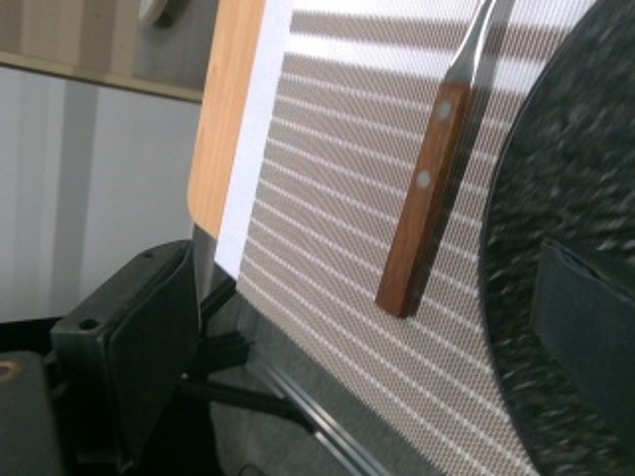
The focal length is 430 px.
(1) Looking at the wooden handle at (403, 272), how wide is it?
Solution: I'd say 1.4cm.
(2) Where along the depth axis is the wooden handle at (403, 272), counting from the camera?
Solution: It's 18.3cm away.
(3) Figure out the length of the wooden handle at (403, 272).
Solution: That's around 9.7cm.
